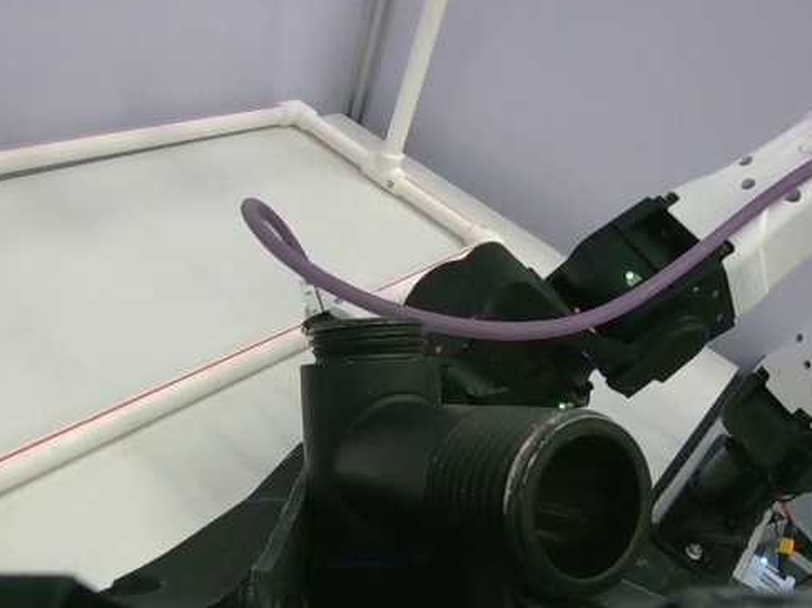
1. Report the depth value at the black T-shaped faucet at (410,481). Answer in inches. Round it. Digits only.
4
